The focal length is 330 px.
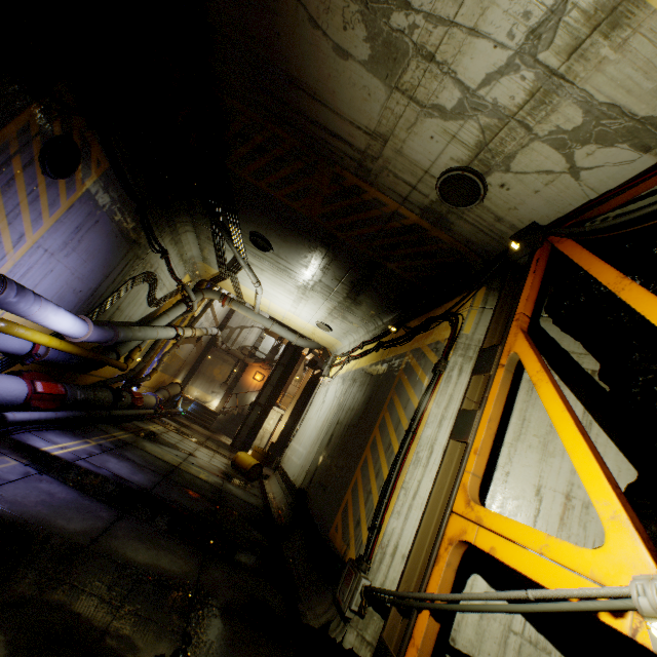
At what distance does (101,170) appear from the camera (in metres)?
7.28

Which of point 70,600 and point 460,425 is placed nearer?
point 70,600

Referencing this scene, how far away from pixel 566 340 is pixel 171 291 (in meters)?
14.4

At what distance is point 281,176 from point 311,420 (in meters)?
10.1

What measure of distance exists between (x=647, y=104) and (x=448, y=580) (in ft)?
18.8

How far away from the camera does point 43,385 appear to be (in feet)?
24.5

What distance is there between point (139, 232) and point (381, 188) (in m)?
7.58

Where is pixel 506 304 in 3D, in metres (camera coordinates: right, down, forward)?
(3.01, -0.41, 5.55)

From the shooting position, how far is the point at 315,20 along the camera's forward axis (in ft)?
14.5

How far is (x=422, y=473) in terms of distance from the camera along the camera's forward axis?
5.23 metres

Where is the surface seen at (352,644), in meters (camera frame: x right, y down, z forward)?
(0.33, 4.34, 4.52)

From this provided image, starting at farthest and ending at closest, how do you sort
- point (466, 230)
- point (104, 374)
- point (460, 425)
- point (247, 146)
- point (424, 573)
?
1. point (104, 374)
2. point (247, 146)
3. point (466, 230)
4. point (460, 425)
5. point (424, 573)

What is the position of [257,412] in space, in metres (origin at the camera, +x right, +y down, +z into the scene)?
(-4.67, 5.48, 21.50)

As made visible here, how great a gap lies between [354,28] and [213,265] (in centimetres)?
1203

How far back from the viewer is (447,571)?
3.72 m

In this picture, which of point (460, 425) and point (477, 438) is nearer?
point (477, 438)

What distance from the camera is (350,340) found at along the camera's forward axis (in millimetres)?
14805

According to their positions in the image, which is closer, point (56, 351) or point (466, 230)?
point (466, 230)

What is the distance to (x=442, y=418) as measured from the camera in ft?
18.1

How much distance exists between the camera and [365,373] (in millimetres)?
10492

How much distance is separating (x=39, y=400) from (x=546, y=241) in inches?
421

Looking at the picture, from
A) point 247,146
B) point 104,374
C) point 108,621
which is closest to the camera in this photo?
point 108,621

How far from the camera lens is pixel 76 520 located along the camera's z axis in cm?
459
